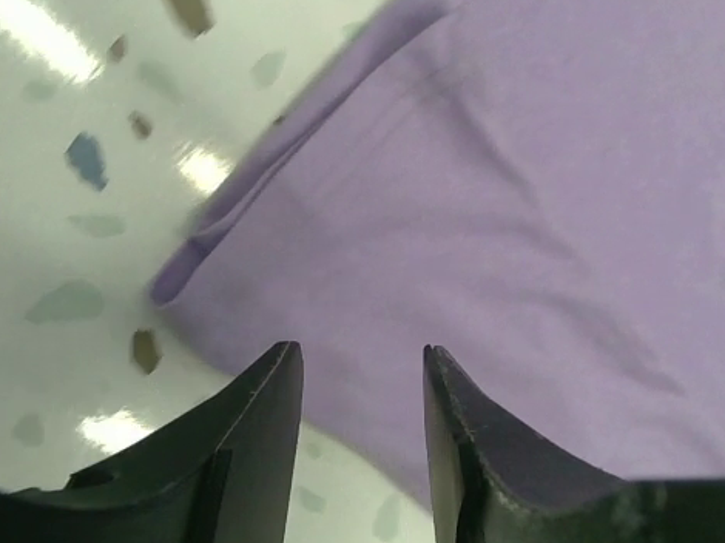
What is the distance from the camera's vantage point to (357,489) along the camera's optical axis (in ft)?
0.74

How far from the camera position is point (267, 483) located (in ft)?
0.35

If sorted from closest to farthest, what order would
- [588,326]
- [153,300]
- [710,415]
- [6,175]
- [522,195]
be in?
[6,175] < [153,300] < [522,195] < [588,326] < [710,415]

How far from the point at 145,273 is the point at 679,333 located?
10.05 inches

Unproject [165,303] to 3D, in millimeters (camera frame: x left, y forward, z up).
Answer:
(60, 186, -10)

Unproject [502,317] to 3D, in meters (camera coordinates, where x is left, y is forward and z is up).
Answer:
(-0.058, 0.245, -0.019)

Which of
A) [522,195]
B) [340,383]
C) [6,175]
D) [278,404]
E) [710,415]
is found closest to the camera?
[278,404]

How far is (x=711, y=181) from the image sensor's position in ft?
0.97

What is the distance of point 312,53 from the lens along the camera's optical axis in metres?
0.20

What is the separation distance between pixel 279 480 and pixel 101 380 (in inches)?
3.42

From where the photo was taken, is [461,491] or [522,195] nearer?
[461,491]

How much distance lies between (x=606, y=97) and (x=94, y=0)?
0.663 feet

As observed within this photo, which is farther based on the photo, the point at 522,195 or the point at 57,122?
the point at 522,195

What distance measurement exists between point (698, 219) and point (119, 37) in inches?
10.69

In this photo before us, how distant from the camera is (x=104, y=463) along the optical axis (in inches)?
3.15

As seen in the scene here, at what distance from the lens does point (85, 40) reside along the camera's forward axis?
167mm

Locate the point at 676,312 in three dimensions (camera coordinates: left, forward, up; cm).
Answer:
(-15.9, 29.5, -2.1)

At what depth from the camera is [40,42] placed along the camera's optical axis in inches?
6.41

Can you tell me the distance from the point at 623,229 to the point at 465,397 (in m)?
0.20

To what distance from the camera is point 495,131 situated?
9.14 inches

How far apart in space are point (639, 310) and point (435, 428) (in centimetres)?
20.9

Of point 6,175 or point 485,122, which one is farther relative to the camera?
point 485,122

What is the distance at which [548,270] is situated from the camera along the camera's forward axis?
25.3 cm
